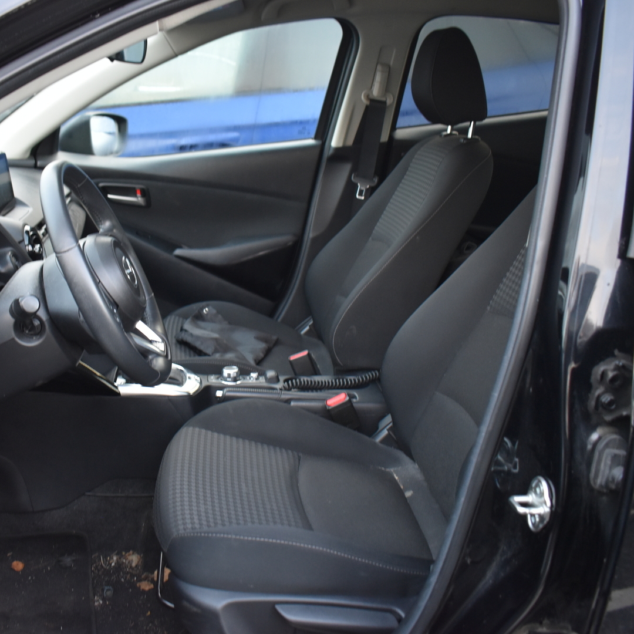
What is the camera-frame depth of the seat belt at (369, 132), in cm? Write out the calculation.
Edge pixels: (381, 62), (365, 198)
True span across the line of sight ~ 38.0 cm
Span in the image = sqrt((381 - 365)**2 + (198 - 62)**2) = 137 px
Focal length ~ 710 px
Distance = focal length * true span / span in the image = 710 * 38.0 / 137 = 196.9 cm
